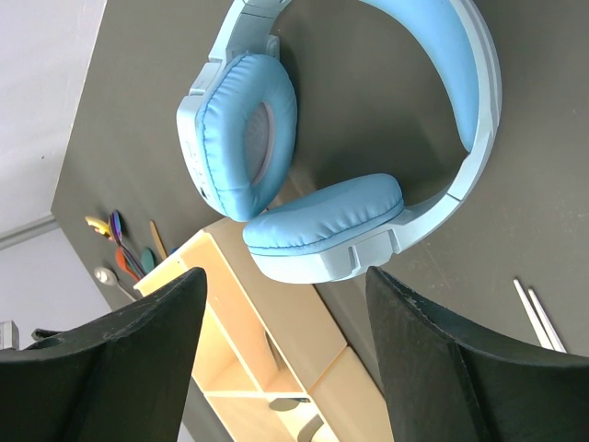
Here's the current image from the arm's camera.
Tell which is farther away: the point at 90,255 or the point at 502,223.
The point at 90,255.
For this image, determine the depth of the point at 245,248. Report lengths in cm. Don't use digits.
Thirty-two centimetres.
The point at 269,382 — depth, in cm? Don't use digits.
Thirty-six centimetres.
Find which of the point at 551,404 and the point at 352,99 lies farther from the camera.
The point at 352,99.
I want to know how far the point at 213,186 is from the camera. Report lengths in cm. Don't use digits.
Twenty-five centimetres.
Now find how far the point at 551,404 is from the point at 269,382. Report lengths in cm. Don't use digits.
Thirty-five centimetres.
